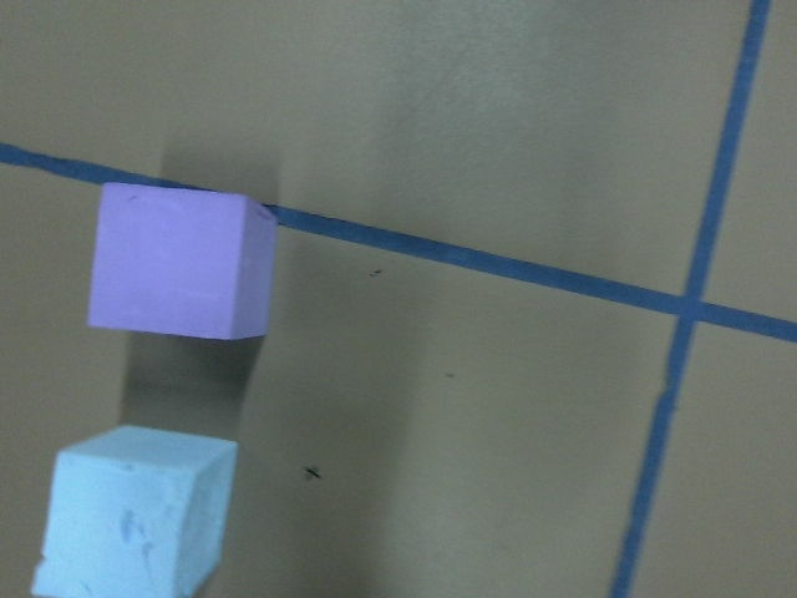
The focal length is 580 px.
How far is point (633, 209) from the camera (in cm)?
29.3
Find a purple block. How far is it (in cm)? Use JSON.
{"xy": [183, 256], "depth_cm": 23.4}
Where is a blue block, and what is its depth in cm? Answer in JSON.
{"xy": [140, 497], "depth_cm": 23.2}
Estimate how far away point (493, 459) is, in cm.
29.0
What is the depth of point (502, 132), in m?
0.294
